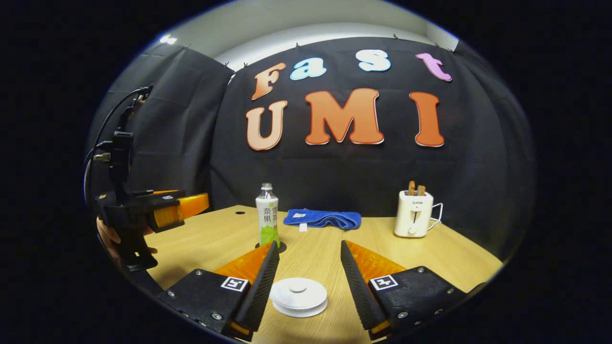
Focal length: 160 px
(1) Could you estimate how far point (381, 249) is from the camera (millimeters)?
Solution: Around 337 millimeters.
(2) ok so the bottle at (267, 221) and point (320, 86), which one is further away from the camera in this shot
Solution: Looks like point (320, 86).
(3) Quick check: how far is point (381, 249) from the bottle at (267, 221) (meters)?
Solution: That's roughly 0.321 meters.
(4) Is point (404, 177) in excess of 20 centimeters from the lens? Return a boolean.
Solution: True
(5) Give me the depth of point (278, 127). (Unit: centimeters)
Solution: 75.1 centimeters.
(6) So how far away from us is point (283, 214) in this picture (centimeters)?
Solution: Around 71.8 centimeters.
